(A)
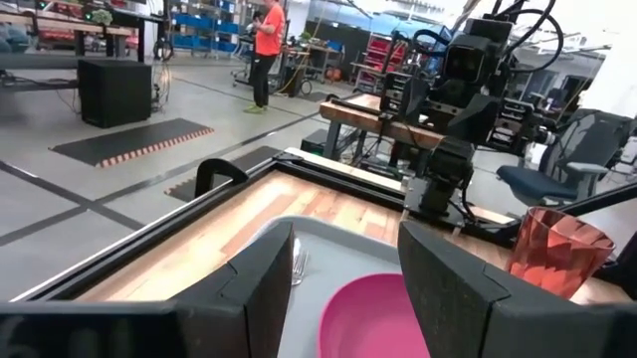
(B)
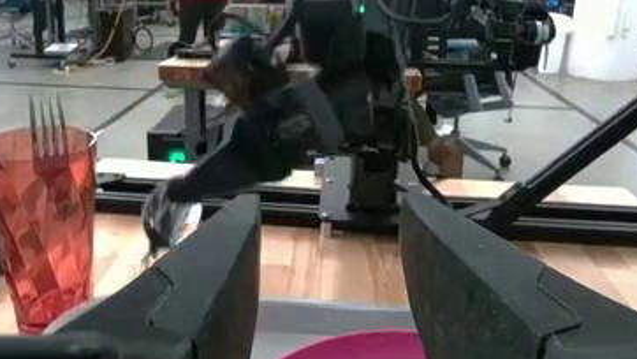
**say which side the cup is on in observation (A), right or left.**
right

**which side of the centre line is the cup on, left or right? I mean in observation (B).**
left

